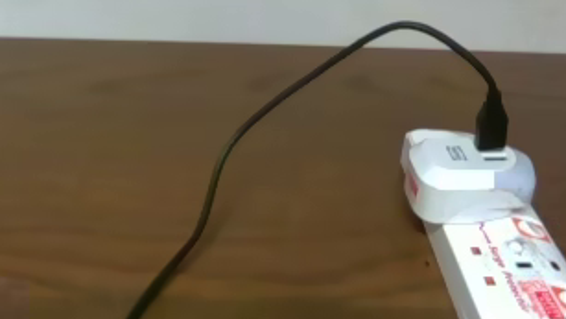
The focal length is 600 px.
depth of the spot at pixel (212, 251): 35.3 cm
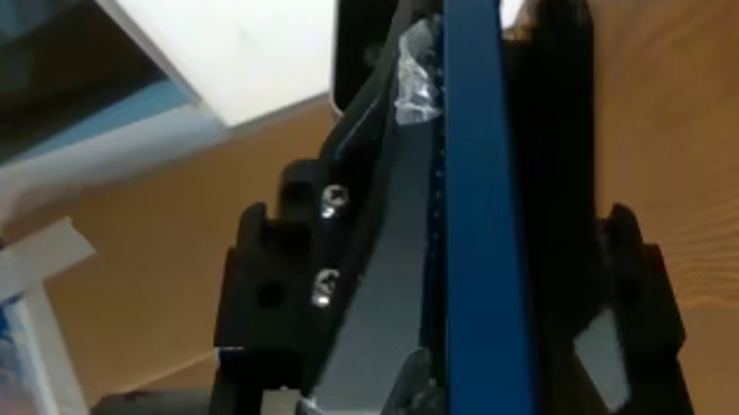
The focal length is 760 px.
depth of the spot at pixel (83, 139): 90.0 cm
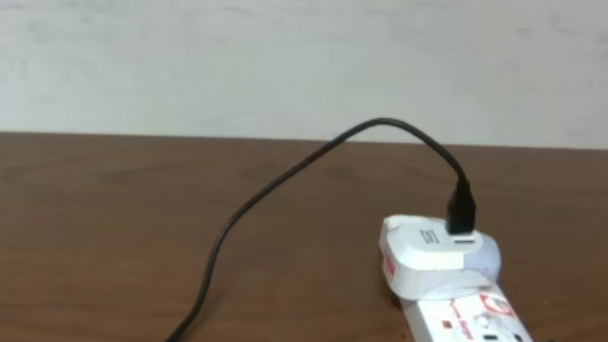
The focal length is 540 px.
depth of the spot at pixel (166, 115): 60.5 cm
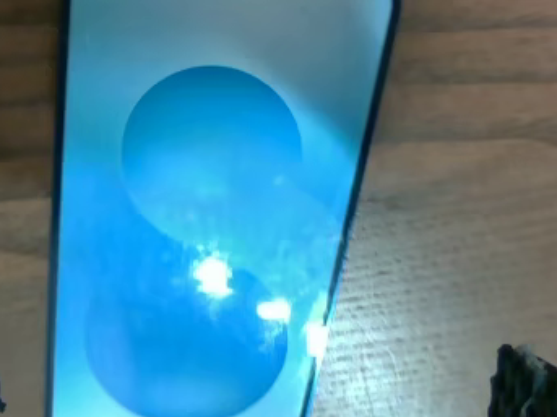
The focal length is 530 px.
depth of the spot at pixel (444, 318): 16.1 cm
